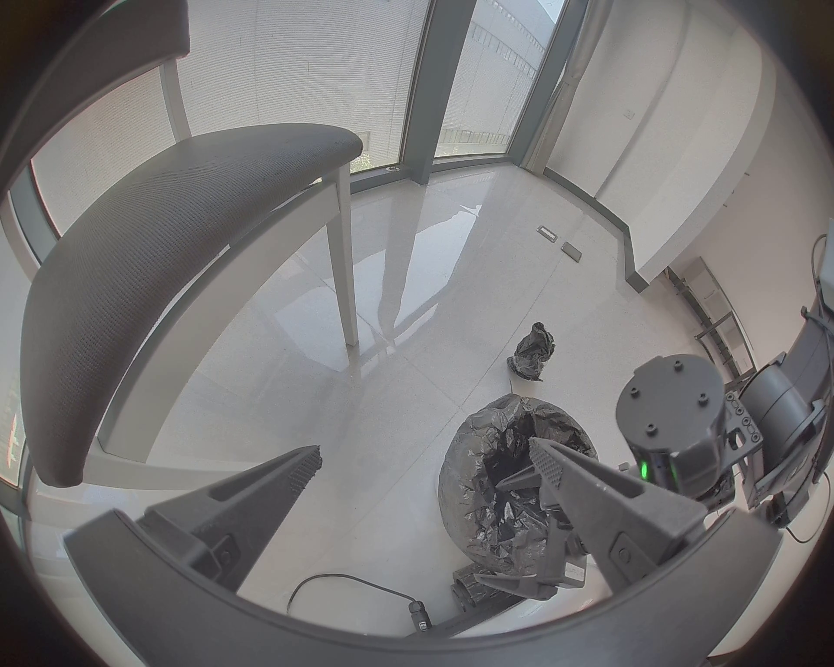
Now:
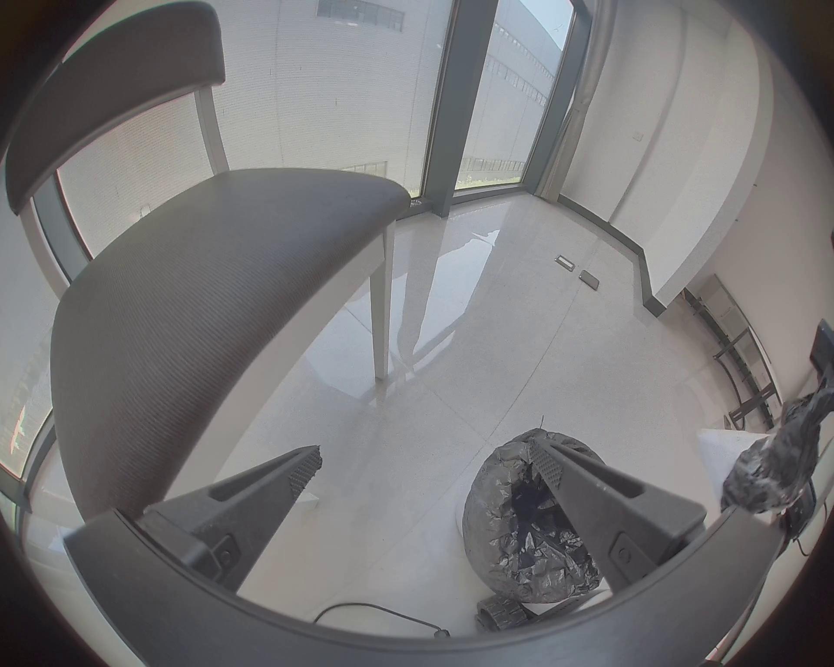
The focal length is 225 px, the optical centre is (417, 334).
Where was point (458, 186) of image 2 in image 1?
[438, 154]
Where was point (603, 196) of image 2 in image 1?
[590, 172]
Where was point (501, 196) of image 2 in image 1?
[484, 166]
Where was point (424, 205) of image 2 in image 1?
[402, 172]
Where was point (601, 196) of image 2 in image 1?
[588, 172]
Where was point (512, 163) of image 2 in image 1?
[500, 136]
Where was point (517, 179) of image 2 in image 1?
[503, 150]
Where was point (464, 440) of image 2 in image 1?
[437, 407]
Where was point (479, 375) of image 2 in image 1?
[453, 341]
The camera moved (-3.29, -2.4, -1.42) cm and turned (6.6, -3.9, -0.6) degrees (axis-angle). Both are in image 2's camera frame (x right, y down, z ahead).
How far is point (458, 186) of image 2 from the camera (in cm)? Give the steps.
Same point in image 1: (438, 154)
Lens distortion: too large to triangulate
Depth ~ 130.5 cm
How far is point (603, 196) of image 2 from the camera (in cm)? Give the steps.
Same point in image 1: (590, 172)
Lens distortion: too large to triangulate
Depth ~ 162.5 cm
